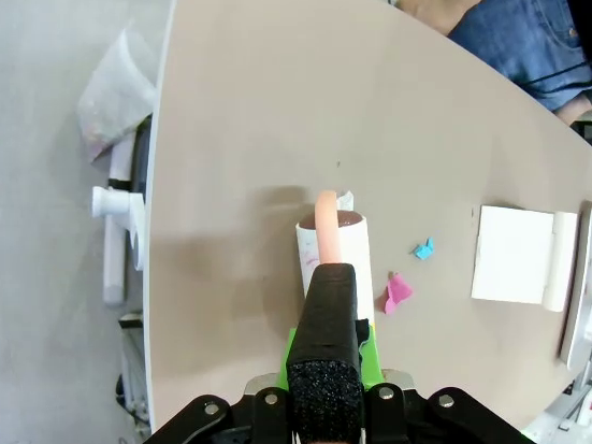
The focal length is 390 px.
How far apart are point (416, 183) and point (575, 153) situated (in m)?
0.50

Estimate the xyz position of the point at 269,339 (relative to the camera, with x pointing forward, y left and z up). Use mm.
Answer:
(259, 18, -80)

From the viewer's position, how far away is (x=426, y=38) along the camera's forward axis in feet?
1.05

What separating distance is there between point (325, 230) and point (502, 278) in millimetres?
299

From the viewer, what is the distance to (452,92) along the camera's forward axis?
34.9 cm

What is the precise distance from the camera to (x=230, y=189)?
23.3cm

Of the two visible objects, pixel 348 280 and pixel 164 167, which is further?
pixel 164 167

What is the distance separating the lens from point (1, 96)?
0.74 meters

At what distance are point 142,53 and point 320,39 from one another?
60.1cm

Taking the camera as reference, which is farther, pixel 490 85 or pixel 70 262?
pixel 70 262

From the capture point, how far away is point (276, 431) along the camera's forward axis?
8.7cm

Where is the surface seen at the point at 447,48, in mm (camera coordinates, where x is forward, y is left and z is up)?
(340, -149, 171)

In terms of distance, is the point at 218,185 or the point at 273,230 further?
the point at 273,230

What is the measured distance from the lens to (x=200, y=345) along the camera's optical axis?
0.759 ft

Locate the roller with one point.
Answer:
[336,243]

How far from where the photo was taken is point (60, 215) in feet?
2.81

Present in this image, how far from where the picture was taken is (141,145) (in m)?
0.92

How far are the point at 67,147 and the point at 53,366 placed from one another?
575 millimetres
